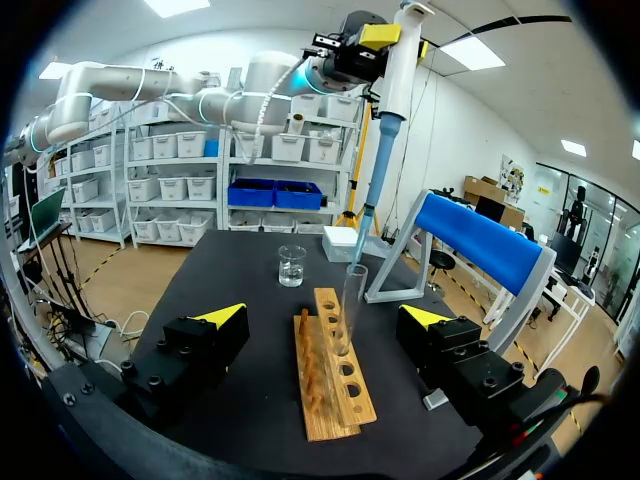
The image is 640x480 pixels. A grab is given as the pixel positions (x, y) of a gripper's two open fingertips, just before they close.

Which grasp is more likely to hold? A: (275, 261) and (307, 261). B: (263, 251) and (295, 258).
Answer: A

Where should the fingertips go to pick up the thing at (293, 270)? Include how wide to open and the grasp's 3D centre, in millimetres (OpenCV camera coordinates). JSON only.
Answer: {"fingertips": [[274, 261], [308, 263]], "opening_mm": 81, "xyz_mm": [-77, 66, 487]}

